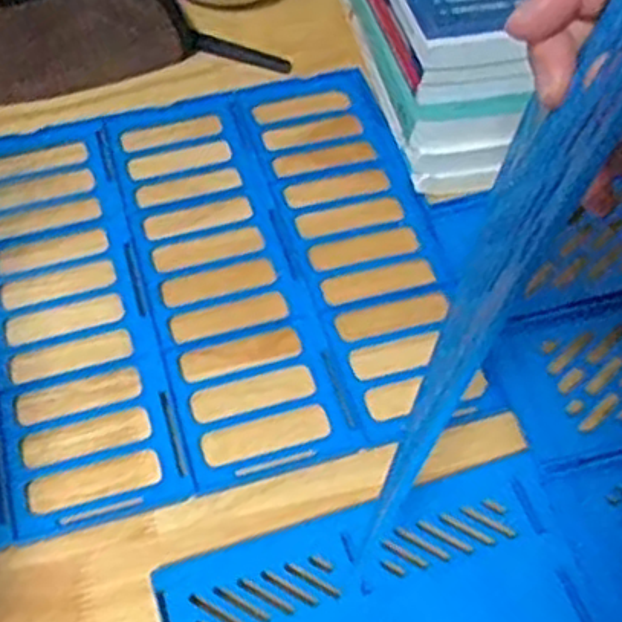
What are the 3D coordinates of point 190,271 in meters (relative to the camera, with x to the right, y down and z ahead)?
(-0.064, -0.021, 0.485)

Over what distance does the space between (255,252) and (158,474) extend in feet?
0.439

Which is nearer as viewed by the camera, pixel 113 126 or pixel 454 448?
pixel 454 448

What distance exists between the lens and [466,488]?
404mm

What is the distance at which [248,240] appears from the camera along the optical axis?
0.490m

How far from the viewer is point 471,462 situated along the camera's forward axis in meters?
0.413

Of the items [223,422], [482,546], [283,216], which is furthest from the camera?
[283,216]

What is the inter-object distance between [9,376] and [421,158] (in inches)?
9.43

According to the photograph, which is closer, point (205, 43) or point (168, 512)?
point (168, 512)

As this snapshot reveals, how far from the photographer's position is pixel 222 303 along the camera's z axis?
18.60 inches

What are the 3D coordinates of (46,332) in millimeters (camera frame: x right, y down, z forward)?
(-133, 11, 460)

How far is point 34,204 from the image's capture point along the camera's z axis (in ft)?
1.680

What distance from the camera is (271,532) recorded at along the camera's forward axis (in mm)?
398

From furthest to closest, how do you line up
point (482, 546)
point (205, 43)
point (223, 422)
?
point (205, 43) → point (223, 422) → point (482, 546)

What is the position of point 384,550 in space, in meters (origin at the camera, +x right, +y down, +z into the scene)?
(0.031, 0.103, 0.388)

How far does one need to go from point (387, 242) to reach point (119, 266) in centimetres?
14.2

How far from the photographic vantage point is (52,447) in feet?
1.388

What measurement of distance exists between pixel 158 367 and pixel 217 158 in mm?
142

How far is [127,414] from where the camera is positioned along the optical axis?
0.431 metres

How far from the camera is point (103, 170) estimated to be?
1.701 feet

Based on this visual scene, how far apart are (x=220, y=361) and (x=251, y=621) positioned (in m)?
0.130

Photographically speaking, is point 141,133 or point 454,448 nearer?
point 454,448

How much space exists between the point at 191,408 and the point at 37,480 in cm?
7.7
